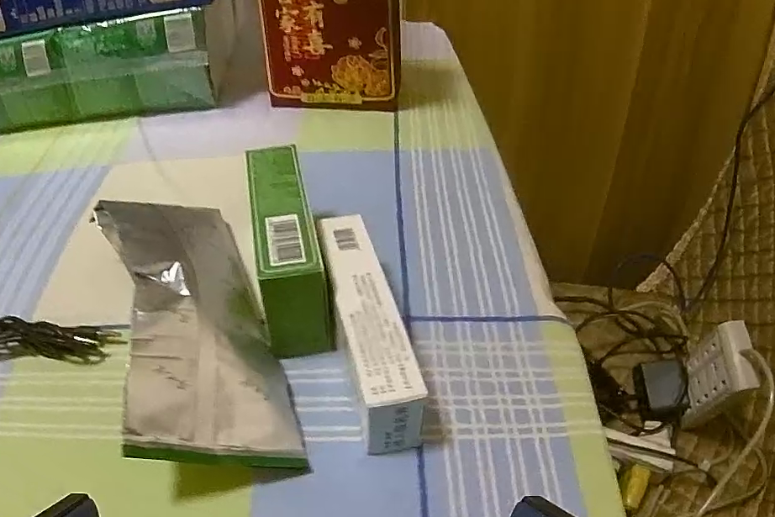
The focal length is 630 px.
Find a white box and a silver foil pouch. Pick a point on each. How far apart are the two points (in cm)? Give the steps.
White box: pixel (379, 332), depth ~ 28.0 cm
Silver foil pouch: pixel (197, 341), depth ~ 27.7 cm
Offset across the image ~ 8.1 cm
Depth offset = 28.0 - 27.7 = 0.3 cm
Straight-line distance = sqrt(offset across the image**2 + depth offset**2) = sqrt(8.1**2 + 0.3**2) = 8.1 cm
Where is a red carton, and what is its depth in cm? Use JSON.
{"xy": [327, 13], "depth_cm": 41.8}
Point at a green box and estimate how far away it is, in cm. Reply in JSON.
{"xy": [286, 252], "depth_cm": 29.3}
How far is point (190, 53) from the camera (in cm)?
46.5
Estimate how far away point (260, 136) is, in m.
0.473
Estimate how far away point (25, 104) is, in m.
0.498
